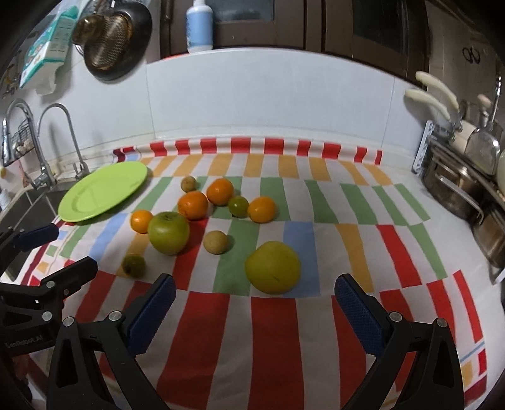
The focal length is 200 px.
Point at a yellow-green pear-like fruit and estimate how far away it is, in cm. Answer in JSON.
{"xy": [272, 267], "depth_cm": 15.6}
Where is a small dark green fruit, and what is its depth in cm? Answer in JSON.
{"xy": [133, 266], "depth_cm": 17.2}
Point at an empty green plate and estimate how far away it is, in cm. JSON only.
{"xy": [104, 190], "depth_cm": 31.1}
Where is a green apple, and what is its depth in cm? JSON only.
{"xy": [168, 232], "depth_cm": 18.7}
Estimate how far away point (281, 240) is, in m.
0.23
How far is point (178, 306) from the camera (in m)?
0.16
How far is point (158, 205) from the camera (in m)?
0.28
